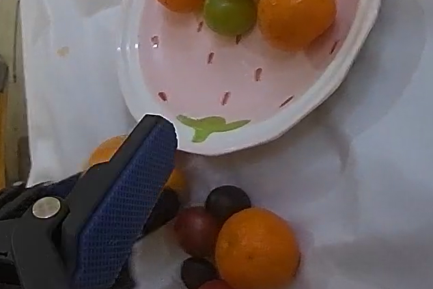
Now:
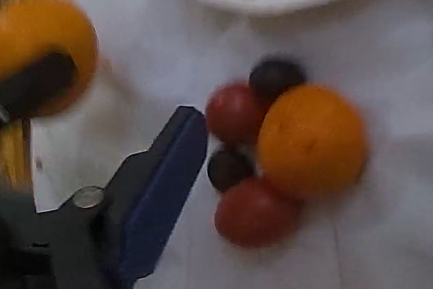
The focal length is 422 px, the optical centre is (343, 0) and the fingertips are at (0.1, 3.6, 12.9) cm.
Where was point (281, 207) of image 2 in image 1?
out of view
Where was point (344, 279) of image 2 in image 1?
out of view
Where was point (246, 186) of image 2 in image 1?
[211, 286]
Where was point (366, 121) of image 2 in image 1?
[296, 233]
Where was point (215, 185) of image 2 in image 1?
[187, 286]
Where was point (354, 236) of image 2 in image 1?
out of view
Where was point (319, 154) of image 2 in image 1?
[260, 262]
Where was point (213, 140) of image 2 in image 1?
[183, 253]
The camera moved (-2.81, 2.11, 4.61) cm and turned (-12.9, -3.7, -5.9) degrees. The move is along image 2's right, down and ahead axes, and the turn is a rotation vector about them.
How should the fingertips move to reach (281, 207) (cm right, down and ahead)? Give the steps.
Same point in image 1: out of view, so can't triangulate
Depth ≈ 15.4 cm
Right of the camera ≈ -2.5 cm
Down from the camera ≈ 8.3 cm
From the fingertips = (right, down, depth) - fingertips = (-2.5, 8.3, 15.4) - (0.1, 3.6, 12.9) = (-2.6, 4.7, 2.5) cm
Between the fingers? no
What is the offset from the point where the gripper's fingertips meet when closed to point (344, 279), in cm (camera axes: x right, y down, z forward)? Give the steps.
Same point in image 1: out of view, so can't triangulate
Depth ≈ 14.2 cm
Right of the camera ≈ 0.0 cm
Down from the camera ≈ 11.1 cm
From the fingertips = (right, down, depth) - fingertips = (0.0, 11.1, 14.2) - (0.1, 3.6, 12.9) = (-0.1, 7.5, 1.3) cm
Between the fingers? no
